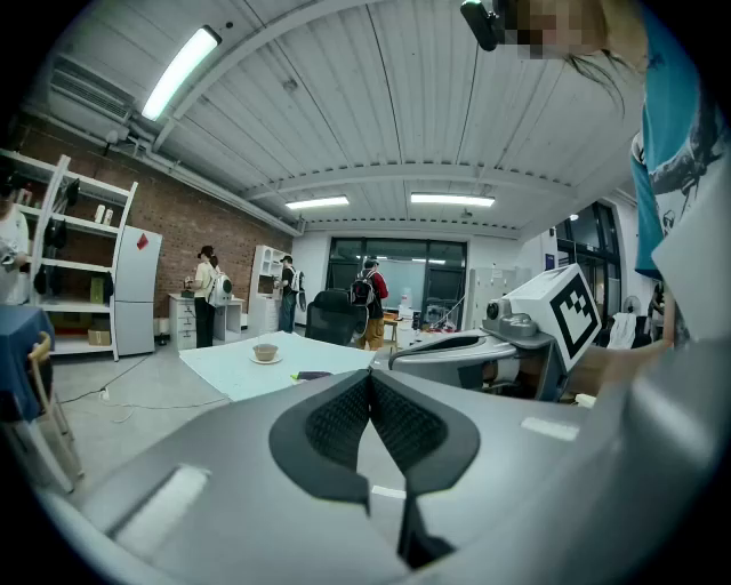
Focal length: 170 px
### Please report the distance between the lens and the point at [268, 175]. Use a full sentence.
The camera sees the point at [268, 175] at a depth of 2.34 m.

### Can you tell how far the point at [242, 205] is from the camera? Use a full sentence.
In camera coordinates, the point at [242, 205] has a depth of 2.58 m.

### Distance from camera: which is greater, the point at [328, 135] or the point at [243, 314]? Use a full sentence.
When the point at [328, 135] and the point at [243, 314] are compared by camera distance, the farther is the point at [243, 314].

